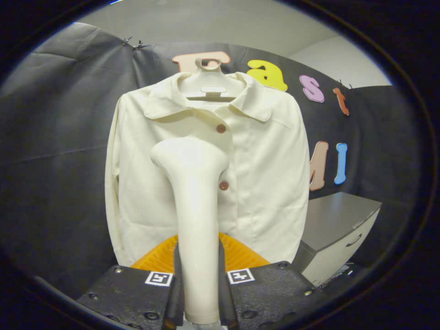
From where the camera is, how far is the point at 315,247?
9.28 inches

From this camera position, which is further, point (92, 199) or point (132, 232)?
point (92, 199)

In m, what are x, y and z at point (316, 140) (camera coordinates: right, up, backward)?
(0.514, 0.154, -0.666)

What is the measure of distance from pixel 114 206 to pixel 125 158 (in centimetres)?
10.6

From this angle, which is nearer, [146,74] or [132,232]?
[132,232]

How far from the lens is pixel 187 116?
0.220 m

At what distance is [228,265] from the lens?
7.6 centimetres

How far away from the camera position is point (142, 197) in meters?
0.208

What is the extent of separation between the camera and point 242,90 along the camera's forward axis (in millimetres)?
242

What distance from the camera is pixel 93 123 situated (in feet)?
1.049

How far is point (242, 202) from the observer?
0.231 m

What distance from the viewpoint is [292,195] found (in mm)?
243

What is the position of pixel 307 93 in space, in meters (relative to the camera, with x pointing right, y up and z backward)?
(0.506, 0.461, -0.651)

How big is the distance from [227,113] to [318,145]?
0.671m

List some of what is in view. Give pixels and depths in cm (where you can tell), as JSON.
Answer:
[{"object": "cream garment steamer", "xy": [195, 206]}, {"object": "black cloth wall", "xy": [51, 174]}, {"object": "white hanger", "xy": [208, 87]}, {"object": "cream collared shirt", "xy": [266, 174], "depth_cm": 23.9}, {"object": "grey cabinet", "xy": [339, 229]}]

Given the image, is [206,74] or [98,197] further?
[98,197]

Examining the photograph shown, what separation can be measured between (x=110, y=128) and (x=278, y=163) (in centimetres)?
47.7

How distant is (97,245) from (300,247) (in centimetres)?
53.7
